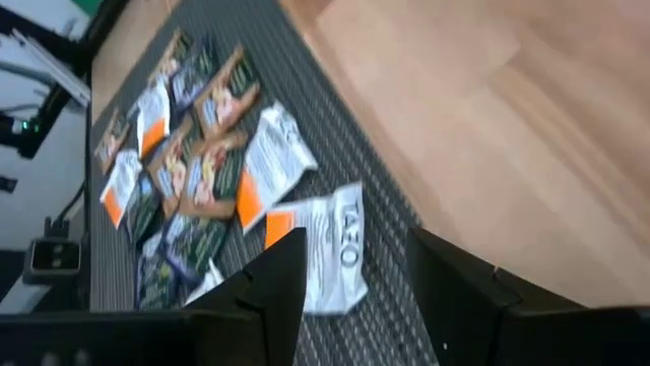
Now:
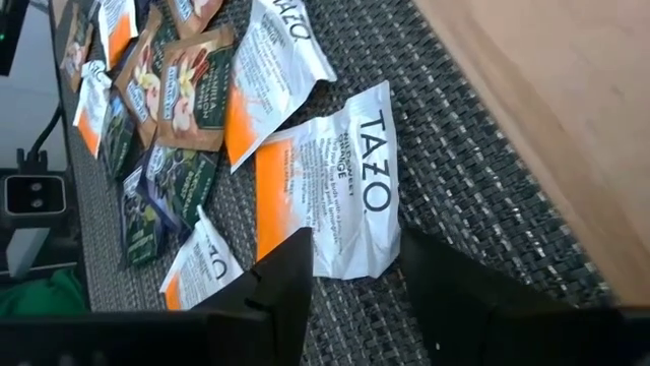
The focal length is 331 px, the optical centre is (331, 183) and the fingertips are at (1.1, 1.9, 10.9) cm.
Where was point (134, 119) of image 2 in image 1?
[160, 195]
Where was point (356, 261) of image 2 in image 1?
[332, 301]
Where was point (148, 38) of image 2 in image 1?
[179, 137]
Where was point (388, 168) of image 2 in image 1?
[358, 237]
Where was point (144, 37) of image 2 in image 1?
[176, 136]
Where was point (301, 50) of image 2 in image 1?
[294, 150]
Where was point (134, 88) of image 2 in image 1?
[163, 172]
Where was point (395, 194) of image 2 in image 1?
[360, 256]
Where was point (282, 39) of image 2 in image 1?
[281, 143]
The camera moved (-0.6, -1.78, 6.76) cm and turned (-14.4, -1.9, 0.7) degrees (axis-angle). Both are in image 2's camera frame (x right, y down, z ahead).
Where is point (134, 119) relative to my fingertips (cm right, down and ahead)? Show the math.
Match in image 1: (160, 195)
Lens distortion: small
Corrected for the turn = (160, 195) rotated by (14.4, 1.9, -0.7) degrees = (170, 113)
Shift in x = 170 − 134 = 36 px
Pixels from centre = 170 − 331 = -161 px
Depth = (focal length × move right − pixels from centre × move ahead) / shift = (331 × (-0.6) − (-161) × 6.76) / 36 = (-198.6 − (-1088.36)) / 36 = 889.76 / 36 = 24.7 cm
Right of the camera = (x − centre x) × depth / focal length = (134 − 331) × 24.7 / 331 = -14.7 cm
Down from the camera = (y − centre y) × depth / focal length = (119 − 183) × 24.7 / 331 = -4.8 cm
From the fingertips = (right, down, depth) − fingertips = (-14.7, -4.8, 24.7) − (1.1, 1.9, 10.9) = (-15.8, -6.7, 13.8) cm
Between the fingers? no
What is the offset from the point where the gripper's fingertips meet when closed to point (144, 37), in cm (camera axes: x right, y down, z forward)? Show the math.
Match in image 1: (176, 136)
Lens distortion: small
Corrected for the turn = (176, 136) rotated by (14.4, 1.9, -0.7) degrees = (178, 50)
Shift in x = 178 − 144 = 34 px
Pixels from centre = 178 − 331 = -153 px
Depth = (focal length × move right − pixels from centre × move ahead) / shift = (331 × (-0.6) − (-153) × 6.76) / 34 = (-198.6 − (-1034.28)) / 34 = 835.68 / 34 = 24.6 cm
Right of the camera ≈ -14.0 cm
Down from the camera ≈ -11.0 cm
From the fingertips = (right, down, depth) − fingertips = (-14.0, -11.0, 24.6) − (1.1, 1.9, 10.9) = (-15.1, -12.9, 13.7) cm
Between the fingers? no
